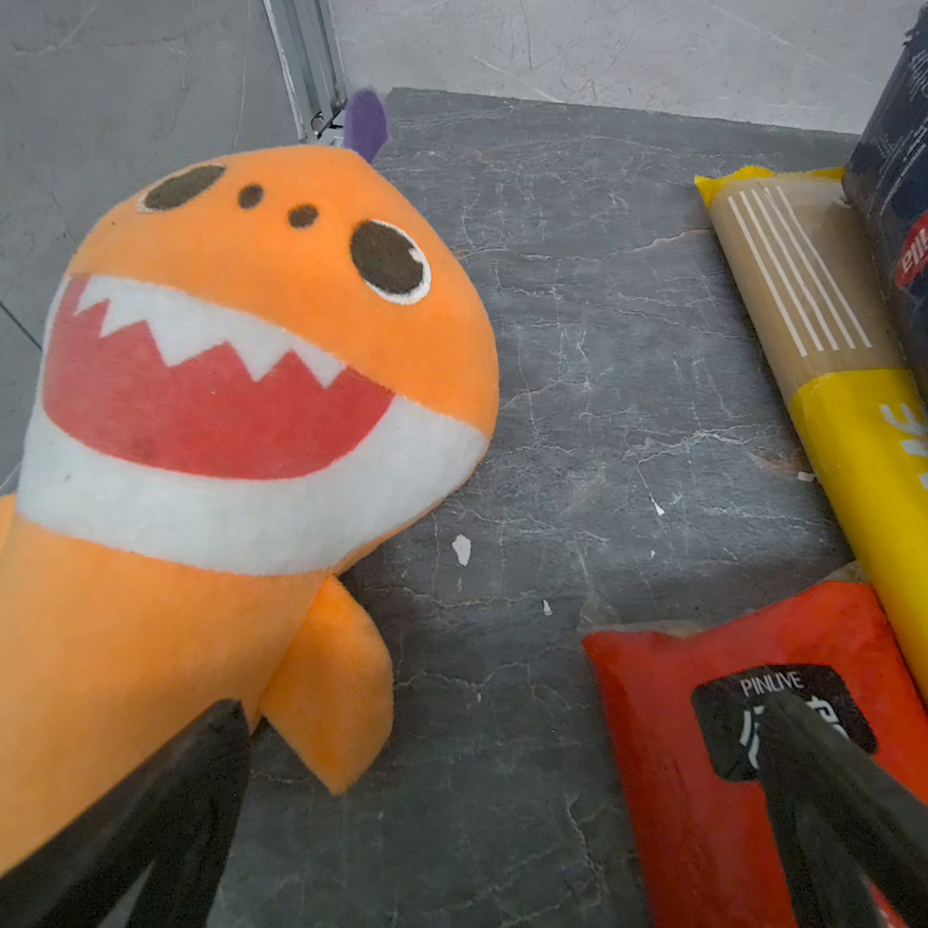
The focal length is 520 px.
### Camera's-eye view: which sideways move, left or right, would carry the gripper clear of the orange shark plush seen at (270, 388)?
right

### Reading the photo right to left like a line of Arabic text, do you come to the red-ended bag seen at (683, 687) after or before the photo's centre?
before

